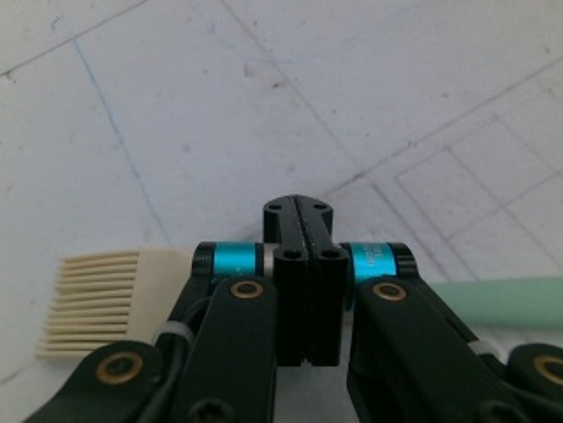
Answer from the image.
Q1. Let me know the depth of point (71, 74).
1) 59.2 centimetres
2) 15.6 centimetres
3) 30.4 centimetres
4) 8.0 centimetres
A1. 2

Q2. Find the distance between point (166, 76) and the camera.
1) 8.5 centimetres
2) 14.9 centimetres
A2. 2

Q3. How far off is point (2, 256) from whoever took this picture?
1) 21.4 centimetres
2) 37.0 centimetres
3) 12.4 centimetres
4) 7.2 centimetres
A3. 3

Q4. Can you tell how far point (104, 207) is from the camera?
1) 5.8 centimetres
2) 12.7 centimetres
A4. 2

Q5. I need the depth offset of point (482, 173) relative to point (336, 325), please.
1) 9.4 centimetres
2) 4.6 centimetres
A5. 2

